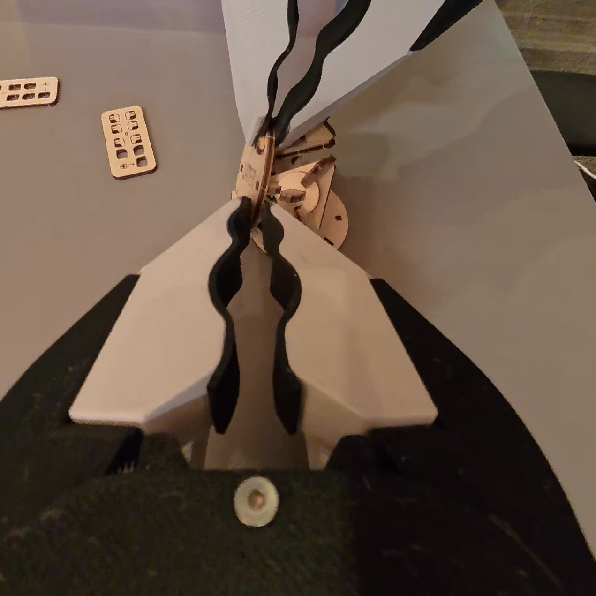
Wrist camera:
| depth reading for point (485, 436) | 7 centimeters |
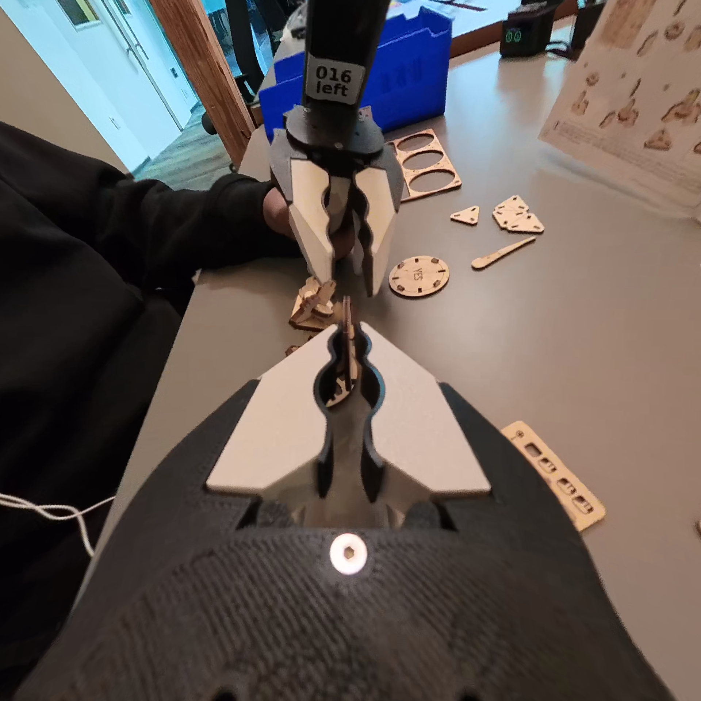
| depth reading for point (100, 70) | 320 centimeters |
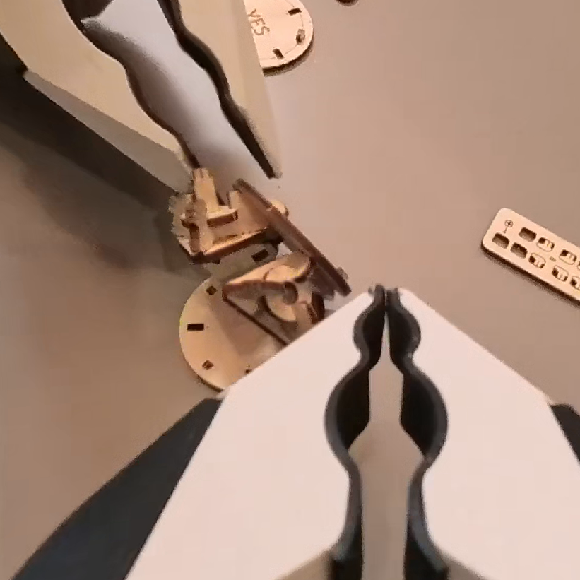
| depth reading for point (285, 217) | 18 centimeters |
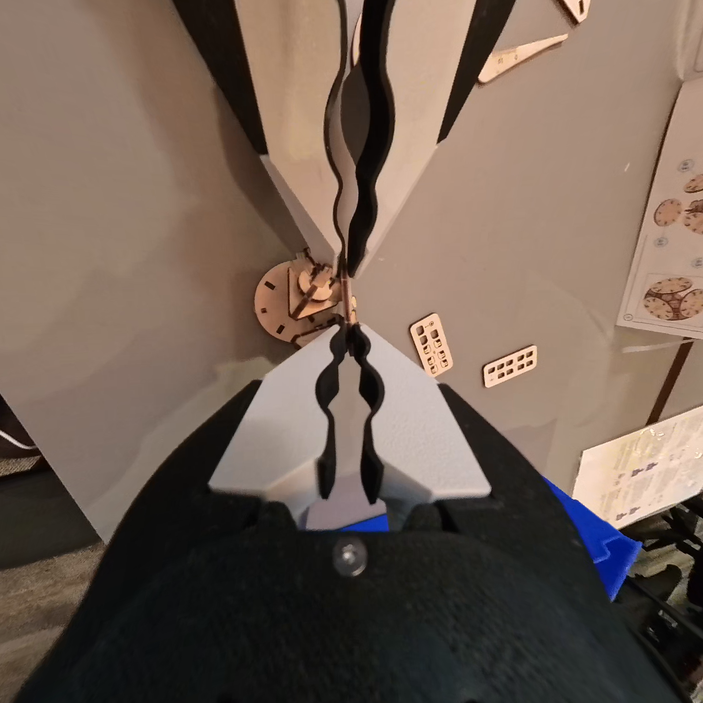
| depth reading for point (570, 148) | 20 centimeters |
